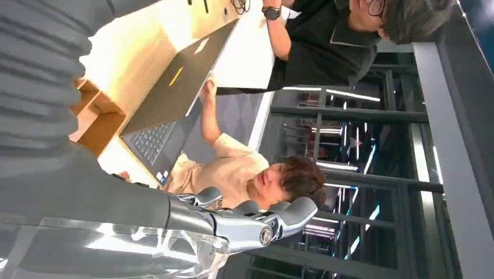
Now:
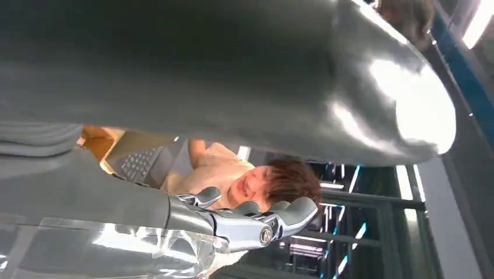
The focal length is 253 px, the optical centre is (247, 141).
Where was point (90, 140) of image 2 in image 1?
[102, 116]
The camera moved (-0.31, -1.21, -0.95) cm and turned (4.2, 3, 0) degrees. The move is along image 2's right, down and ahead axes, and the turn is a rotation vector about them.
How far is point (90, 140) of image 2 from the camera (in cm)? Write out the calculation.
Match in image 1: (102, 116)
Lens distortion: small
Corrected for the turn = (102, 116) rotated by (-4.2, -3, 0) degrees = (85, 134)
Shift in y = 134 - 140 = -6 px, too small to triangulate
Depth ≈ 46.2 cm
